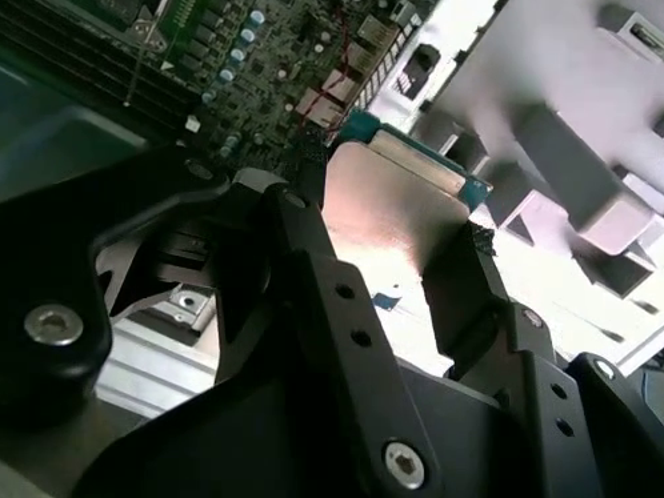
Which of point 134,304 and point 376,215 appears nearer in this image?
point 134,304

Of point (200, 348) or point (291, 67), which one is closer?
point (200, 348)

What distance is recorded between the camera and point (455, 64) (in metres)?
0.351

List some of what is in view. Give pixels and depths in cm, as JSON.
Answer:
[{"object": "cpu", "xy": [390, 225], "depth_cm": 14.8}]

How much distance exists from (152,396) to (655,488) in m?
0.510

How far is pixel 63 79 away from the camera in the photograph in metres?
0.342

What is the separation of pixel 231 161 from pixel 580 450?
1.053ft

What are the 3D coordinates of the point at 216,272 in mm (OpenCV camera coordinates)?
(-24, 5, 113)

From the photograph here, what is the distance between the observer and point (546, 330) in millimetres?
116

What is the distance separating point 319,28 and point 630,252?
267 millimetres

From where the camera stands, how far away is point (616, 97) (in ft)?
1.158

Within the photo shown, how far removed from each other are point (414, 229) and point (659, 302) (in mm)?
409

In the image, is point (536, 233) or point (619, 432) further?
point (536, 233)

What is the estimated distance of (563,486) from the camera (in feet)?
0.233

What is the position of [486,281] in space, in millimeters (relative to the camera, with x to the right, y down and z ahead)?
(38, 8, 129)

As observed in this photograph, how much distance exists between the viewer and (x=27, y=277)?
0.226ft

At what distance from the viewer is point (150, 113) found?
1.151 feet

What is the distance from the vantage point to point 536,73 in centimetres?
34.7
